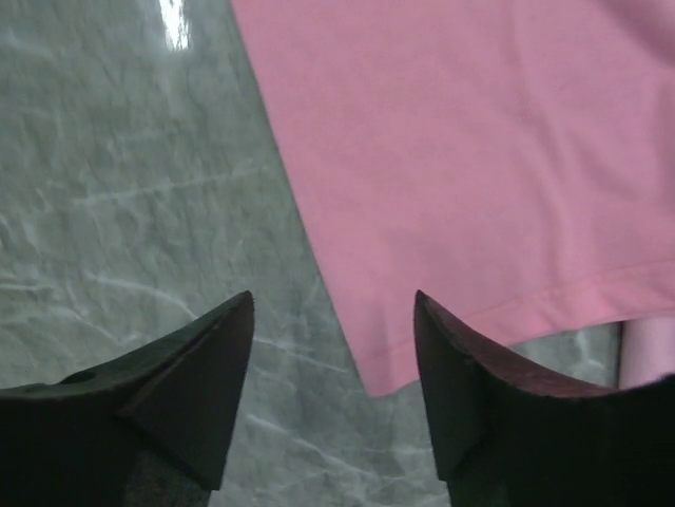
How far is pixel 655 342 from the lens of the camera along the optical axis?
0.661 ft

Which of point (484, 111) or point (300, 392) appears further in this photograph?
point (300, 392)

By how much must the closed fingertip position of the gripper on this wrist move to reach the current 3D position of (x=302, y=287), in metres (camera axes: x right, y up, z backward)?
(-0.016, 0.001, -0.051)

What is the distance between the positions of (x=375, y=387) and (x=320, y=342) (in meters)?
0.039

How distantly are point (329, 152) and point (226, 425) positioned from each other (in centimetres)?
11.9

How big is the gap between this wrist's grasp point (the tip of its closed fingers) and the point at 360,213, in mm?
58

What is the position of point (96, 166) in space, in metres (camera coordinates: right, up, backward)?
(-0.109, 0.037, -0.179)

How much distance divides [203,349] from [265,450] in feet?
0.497

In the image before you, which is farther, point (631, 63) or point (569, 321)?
point (569, 321)

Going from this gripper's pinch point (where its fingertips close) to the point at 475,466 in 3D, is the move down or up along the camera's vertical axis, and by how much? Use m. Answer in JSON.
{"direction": "down", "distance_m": 0.020}

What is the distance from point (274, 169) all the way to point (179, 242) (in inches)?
2.18

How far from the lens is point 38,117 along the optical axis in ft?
0.565

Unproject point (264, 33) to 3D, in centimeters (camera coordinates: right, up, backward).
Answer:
(-3.4, 9.0, -17.1)

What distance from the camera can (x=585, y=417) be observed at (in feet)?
0.146

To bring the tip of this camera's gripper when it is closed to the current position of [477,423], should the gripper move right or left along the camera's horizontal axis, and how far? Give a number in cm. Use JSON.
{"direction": "right", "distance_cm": 2.9}

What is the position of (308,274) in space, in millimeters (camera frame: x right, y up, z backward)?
(-18, -11, -199)

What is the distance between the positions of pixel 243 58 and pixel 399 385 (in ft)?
0.567

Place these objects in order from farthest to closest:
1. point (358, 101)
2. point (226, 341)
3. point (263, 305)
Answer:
point (263, 305)
point (358, 101)
point (226, 341)

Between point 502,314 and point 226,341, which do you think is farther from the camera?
point 502,314

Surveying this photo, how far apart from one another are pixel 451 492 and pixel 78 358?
189 millimetres

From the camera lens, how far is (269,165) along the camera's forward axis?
0.185m

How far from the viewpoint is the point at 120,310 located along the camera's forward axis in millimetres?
196

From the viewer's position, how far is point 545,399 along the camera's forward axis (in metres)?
0.048

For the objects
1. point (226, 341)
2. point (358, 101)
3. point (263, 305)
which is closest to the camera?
point (226, 341)

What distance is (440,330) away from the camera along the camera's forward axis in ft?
0.345

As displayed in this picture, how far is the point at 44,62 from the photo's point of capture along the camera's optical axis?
0.549 ft

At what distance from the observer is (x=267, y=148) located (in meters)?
0.183
